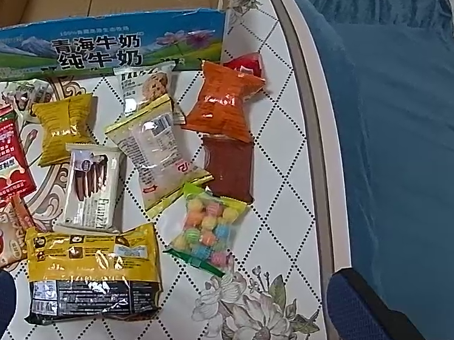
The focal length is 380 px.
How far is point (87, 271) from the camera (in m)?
0.373
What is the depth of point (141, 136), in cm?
40.8
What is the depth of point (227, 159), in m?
0.424
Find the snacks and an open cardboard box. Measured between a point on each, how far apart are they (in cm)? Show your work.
Snacks: pixel (113, 176), depth ≈ 41.4 cm
Open cardboard box: pixel (101, 42), depth ≈ 41.8 cm
Gap in the image plane ≈ 15.6 cm
Depth gap = 41.8 - 41.4 = 0.4 cm
Straight-line distance = sqrt(gap in the image plane^2 + depth gap^2) = sqrt(15.6^2 + 0.4^2) = 15.6 cm
